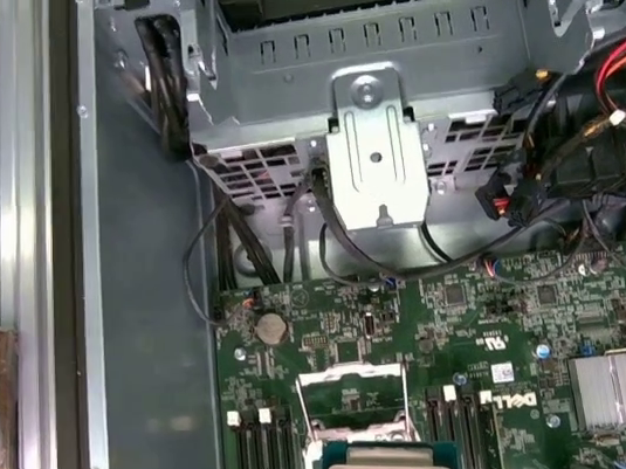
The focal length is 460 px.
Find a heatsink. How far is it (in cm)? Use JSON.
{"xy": [616, 394], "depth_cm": 28.9}
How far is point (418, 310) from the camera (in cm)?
30.3
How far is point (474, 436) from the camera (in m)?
0.294
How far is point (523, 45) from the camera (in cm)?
22.6
